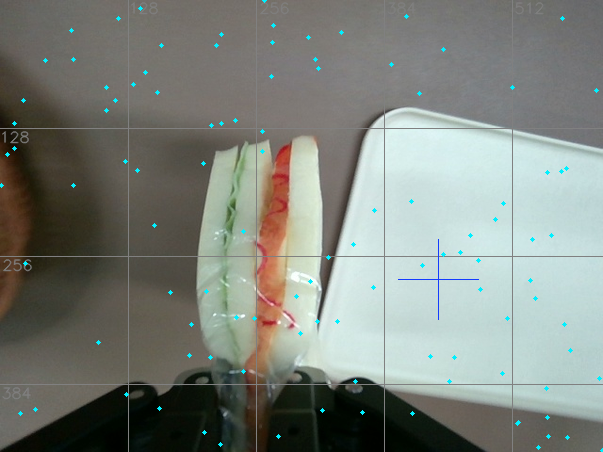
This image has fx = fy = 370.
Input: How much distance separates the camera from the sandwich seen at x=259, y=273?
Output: 12.2cm
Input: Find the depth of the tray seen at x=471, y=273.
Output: 34.5cm
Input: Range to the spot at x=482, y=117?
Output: 30.0cm
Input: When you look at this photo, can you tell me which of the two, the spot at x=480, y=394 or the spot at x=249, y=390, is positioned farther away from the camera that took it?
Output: the spot at x=480, y=394
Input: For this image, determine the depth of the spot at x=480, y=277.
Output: 34.6cm
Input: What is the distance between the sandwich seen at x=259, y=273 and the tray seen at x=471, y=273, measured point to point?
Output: 28.4cm
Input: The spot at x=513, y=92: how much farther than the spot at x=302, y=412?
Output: 20.1cm
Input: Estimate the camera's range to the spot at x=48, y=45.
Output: 28.0cm
